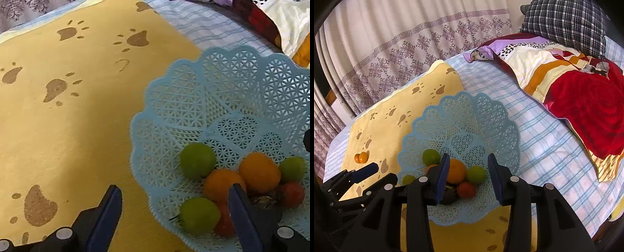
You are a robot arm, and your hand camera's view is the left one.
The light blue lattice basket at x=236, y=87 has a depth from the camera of 245 millimeters.
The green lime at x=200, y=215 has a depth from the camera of 146 millimeters.
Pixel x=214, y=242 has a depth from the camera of 147 millimeters.
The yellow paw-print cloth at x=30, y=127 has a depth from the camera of 252 millimeters.
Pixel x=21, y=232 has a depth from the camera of 175 millimeters.
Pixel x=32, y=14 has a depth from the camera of 629 millimeters.
